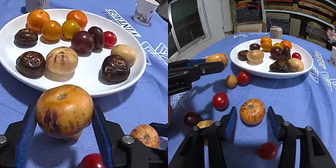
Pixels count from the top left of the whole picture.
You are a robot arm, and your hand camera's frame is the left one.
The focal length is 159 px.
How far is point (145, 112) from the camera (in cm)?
20.6
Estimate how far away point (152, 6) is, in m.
0.39
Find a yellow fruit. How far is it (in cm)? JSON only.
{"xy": [64, 111], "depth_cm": 10.2}
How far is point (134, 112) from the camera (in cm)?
20.4
